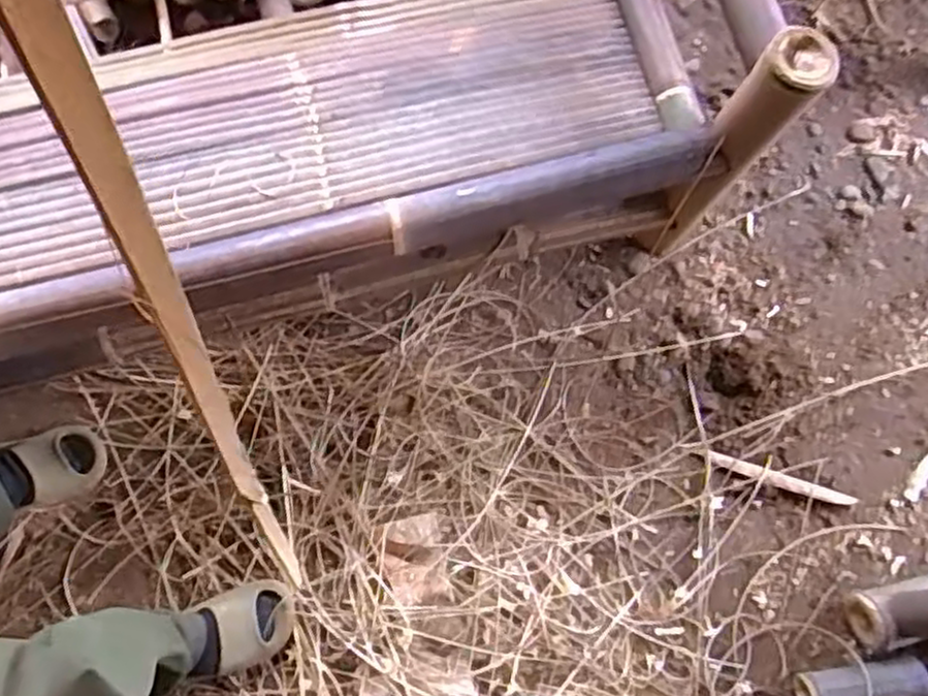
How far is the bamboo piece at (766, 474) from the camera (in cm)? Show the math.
Edge pixels: (695, 453), (855, 505)
Actual size ≈ 27.2 cm
Apparent size = sqrt((855 - 695)^2 + (505 - 453)^2) = 168 px
Focal length ≈ 760 px
Depth = focal length * actual size / apparent size = 760 * 27.2 / 168 = 123.0 cm
